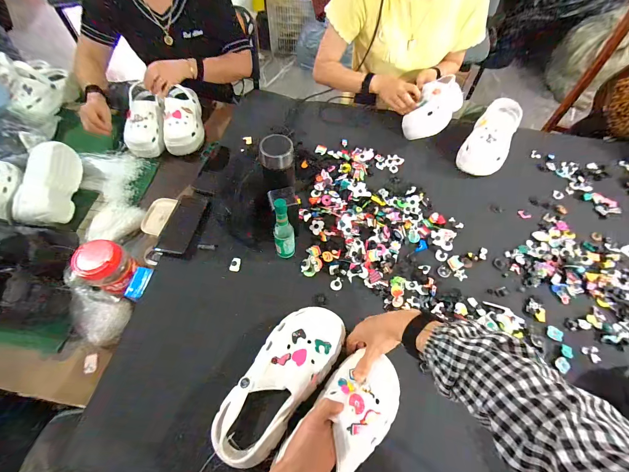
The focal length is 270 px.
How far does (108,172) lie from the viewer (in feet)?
2.605

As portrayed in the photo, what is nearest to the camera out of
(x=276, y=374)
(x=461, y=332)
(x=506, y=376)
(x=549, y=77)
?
(x=506, y=376)

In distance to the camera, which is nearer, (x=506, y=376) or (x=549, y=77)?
(x=506, y=376)

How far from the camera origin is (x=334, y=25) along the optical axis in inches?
31.00

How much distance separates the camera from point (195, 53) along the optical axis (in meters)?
0.967

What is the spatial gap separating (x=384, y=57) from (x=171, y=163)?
722mm

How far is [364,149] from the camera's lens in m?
0.771

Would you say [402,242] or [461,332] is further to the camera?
[402,242]

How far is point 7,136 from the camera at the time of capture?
735 millimetres

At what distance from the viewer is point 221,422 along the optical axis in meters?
0.391

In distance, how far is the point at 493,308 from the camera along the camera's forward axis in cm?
56.4

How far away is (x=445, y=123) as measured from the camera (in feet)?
2.399

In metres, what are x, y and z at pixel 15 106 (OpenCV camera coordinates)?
(-0.907, -0.392, 0.827)

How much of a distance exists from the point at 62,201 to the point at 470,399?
38.21 inches

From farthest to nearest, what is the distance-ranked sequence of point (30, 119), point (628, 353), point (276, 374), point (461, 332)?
1. point (30, 119)
2. point (628, 353)
3. point (276, 374)
4. point (461, 332)

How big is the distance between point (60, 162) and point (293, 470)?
0.900m

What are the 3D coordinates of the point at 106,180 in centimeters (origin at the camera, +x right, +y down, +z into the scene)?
(-58.7, -15.8, 77.2)

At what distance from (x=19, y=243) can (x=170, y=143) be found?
44.2 cm

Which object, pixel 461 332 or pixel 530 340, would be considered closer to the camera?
pixel 461 332

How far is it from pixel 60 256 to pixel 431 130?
106.4cm

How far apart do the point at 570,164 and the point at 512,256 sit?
15.46 inches

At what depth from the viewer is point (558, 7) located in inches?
64.82

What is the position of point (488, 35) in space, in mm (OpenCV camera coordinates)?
(1023, -1177, 1600)
